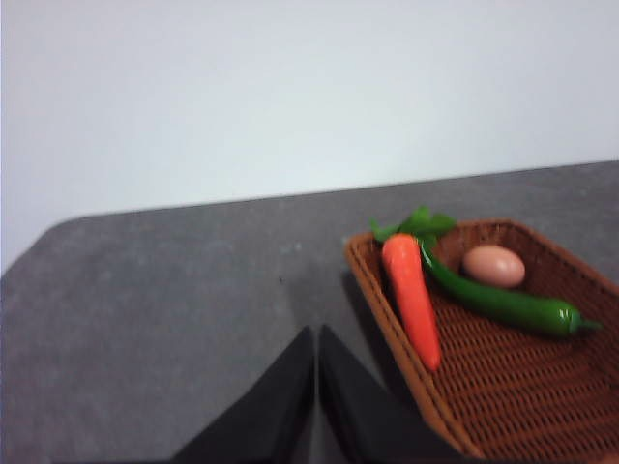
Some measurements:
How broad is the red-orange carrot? 2.9 centimetres
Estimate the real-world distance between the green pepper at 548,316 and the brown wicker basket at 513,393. 7.4 centimetres
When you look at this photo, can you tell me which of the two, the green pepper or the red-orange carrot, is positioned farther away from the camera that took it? The red-orange carrot
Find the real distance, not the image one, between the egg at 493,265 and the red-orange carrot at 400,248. 9.3 centimetres
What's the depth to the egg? 42.5 centimetres
